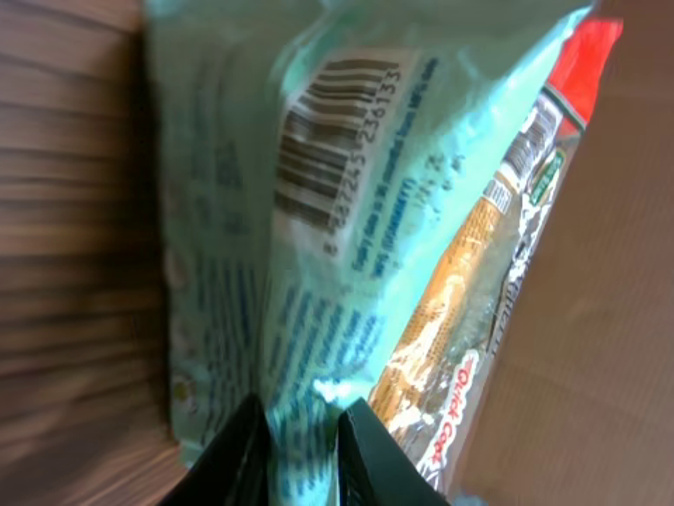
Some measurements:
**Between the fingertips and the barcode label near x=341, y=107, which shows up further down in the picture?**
The fingertips.

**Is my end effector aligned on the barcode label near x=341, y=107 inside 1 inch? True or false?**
False.

